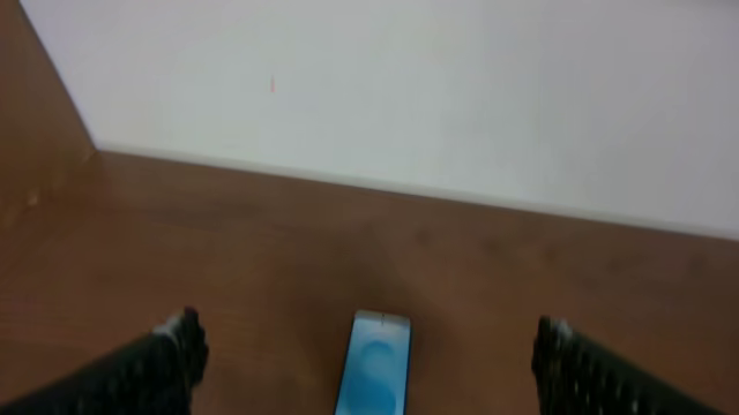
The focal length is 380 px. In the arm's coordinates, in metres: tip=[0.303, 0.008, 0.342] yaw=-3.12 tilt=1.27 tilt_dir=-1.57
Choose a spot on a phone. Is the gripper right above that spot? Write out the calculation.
Phone: pixel (378, 353)
Going straight down, the gripper lands: below the picture
Offset right in the picture ≈ 0.036 m
Offset up in the picture ≈ 0.158 m
Picture right, in the arm's axes = (cos(yaw), sin(yaw)) = (cos(-3.12), sin(-3.12)) = (-1.000, -0.022)
Picture up, in the arm's axes = (-sin(yaw), cos(yaw)) = (0.022, -1.000)
Move = offset right × picture right + offset up × picture up = 0.036 × (-1.000, -0.022) + 0.158 × (0.022, -1.000) = (-0.033, -0.159) m
Goal = tip + move = (0.303, 0.008) + (-0.033, -0.159) = (0.270, -0.151) m
Length of the move = √((-0.033)² + (-0.159)²) = 0.162 m
Lined up (within 0.02 m)? 0.162 ≥ 0.02, so no
